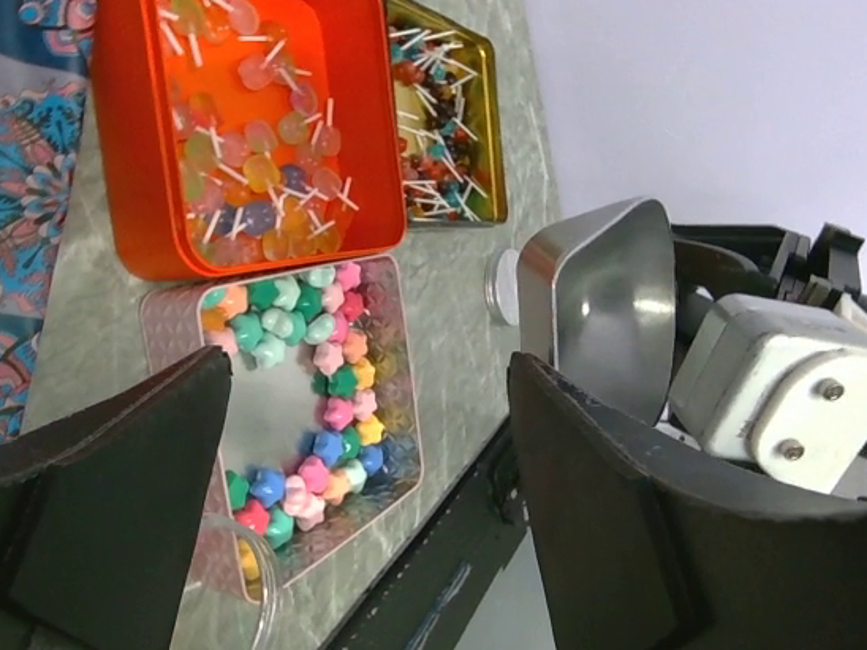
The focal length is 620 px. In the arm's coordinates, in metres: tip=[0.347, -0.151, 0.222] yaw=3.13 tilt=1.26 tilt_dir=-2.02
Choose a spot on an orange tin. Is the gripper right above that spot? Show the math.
Orange tin: at (328, 3)
Going straight down, the gripper lands at: (16, 370)
Error right in the image ≈ 0.170 m
Error up in the image ≈ 0.260 m
Image right, in the arm's axes = (cos(yaw), sin(yaw)) = (cos(3.13), sin(3.13)) = (-1.000, 0.012)
Image up, in the arm's axes = (-sin(yaw), cos(yaw)) = (-0.012, -1.000)
Move = error right × image right + error up × image up = 0.170 × (-1.000, 0.012) + 0.260 × (-0.012, -1.000) = (-0.173, -0.258) m
Target = tip + move = (0.347, -0.151) + (-0.173, -0.258) = (0.174, -0.409) m
Distance to move = √((-0.173)² + (-0.258)²) = 0.311 m
Lined up (within 0.02 m)? 0.311 ≥ 0.02, so no
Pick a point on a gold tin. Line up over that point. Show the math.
Gold tin: at (405, 15)
Going straight down, the gripper lands at: (16, 370)
Error right in the image ≈ 0.245 m
Error up in the image ≈ 0.286 m
Image right, in the arm's axes = (cos(yaw), sin(yaw)) = (cos(3.13), sin(3.13)) = (-1.000, 0.012)
Image up, in the arm's axes = (-sin(yaw), cos(yaw)) = (-0.012, -1.000)
Move = error right × image right + error up × image up = 0.245 × (-1.000, 0.012) + 0.286 × (-0.012, -1.000) = (-0.248, -0.283) m
Target = tip + move = (0.347, -0.151) + (-0.248, -0.283) = (0.099, -0.434) m
Distance to move = √((-0.248)² + (-0.283)²) = 0.376 m
Lined up to begin with (within 0.02 m)? 0.376 ≥ 0.02, so no
